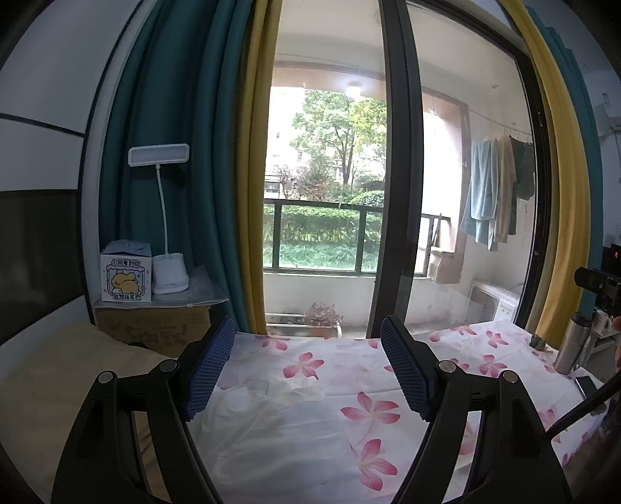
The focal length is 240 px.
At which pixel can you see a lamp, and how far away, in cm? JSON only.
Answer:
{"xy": [169, 271], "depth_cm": 53.2}

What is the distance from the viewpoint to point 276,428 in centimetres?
25.8

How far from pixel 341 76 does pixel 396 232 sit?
1.992ft

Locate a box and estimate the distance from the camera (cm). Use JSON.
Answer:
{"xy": [126, 277], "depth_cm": 38.8}

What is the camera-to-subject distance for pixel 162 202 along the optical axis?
1.602 feet

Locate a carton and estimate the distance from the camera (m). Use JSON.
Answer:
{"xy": [153, 324], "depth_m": 0.401}

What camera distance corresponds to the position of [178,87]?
1.393 feet

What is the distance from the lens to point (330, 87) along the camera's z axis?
0.714 meters

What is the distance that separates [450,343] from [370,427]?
0.396 meters

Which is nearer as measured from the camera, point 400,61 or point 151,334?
point 151,334

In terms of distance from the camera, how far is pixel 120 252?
0.386m

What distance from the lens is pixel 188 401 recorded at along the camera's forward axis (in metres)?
0.061

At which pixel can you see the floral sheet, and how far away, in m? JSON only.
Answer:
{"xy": [458, 349], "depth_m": 0.542}

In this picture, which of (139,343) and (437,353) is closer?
(139,343)

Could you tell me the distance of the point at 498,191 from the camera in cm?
115.5

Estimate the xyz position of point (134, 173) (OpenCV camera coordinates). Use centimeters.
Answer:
(-42.6, -20.1, 45.6)

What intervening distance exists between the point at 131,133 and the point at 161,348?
524 millimetres

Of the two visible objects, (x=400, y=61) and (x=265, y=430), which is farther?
(x=400, y=61)

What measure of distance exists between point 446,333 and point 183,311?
735 millimetres

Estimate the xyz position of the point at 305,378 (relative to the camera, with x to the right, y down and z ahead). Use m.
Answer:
(-0.003, 0.262, 0.462)

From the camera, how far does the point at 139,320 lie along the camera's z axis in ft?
1.262

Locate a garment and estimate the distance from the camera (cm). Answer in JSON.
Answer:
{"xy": [272, 430], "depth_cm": 25.3}
